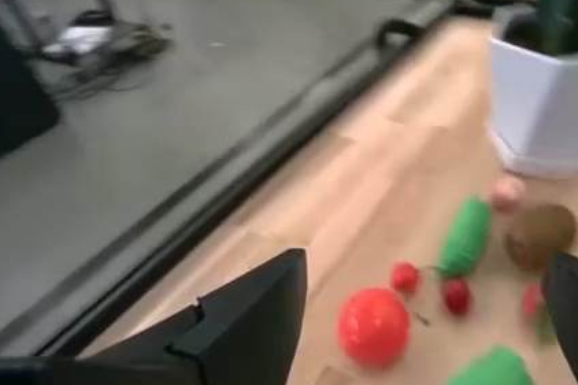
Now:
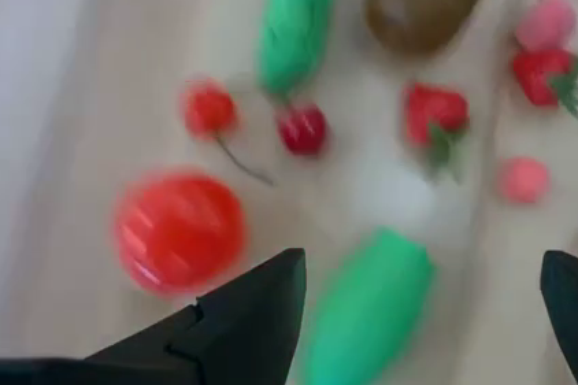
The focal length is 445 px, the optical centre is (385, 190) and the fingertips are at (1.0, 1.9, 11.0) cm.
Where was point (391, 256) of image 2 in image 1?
[494, 361]
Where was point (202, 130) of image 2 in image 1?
[398, 287]
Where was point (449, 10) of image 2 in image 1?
[555, 242]
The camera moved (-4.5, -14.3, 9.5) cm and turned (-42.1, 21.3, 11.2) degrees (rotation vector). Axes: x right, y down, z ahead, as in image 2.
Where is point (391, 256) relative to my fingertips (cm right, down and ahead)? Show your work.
In image 1: (494, 361)
Lens distortion: small
Corrected for the turn = (494, 361) rotated by (42.1, -21.3, -11.2) degrees = (317, 9)
Shift in y = 9 - 256 = -247 px
Pixels from centre = 9 - 190 = -181 px
Depth = (focal length * move down - pixels from centre * move ahead) / shift = (445 * (-14.3) - (-181) * 9.5) / (-247) = (-6363.5 - (-1719.5)) / (-247) = -4644 / (-247) = 18.8 cm
Right of the camera = (x - centre x) * depth / focal length = (391 - 385) * 18.8 / 445 = 0.3 cm
Down from the camera = (y - centre y) * depth / focal length = (256 - 190) * 18.8 / 445 = 2.8 cm
From the fingertips = (right, down, depth) - fingertips = (0.3, 2.8, 18.8) - (1.0, 1.9, 11.0) = (-0.7, 0.9, 7.8) cm
Would closing now pinch that exact spot? no
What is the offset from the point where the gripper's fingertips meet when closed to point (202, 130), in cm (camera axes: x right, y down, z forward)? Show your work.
In image 1: (398, 287)
Lens distortion: small
Corrected for the turn = (398, 287) rotated by (42.1, -21.3, -11.2) degrees = (194, -58)
Shift in y = -58 - 130 = -188 px
Pixels from centre = -58 - 190 = -248 px
Depth = (focal length * move down - pixels from centre * move ahead) / shift = (445 * (-14.3) - (-248) * 9.5) / (-188) = (-6363.5 - (-2356)) / (-188) = -4007.5 / (-188) = 21.3 cm
Right of the camera = (x - centre x) * depth / focal length = (202 - 385) * 21.3 / 445 = -8.8 cm
Down from the camera = (y - centre y) * depth / focal length = (130 - 190) * 21.3 / 445 = -2.9 cm
From the fingertips = (right, down, depth) - fingertips = (-8.8, -2.9, 21.3) - (1.0, 1.9, 11.0) = (-9.8, -4.8, 10.3) cm
Would closing now pinch that exact spot? no
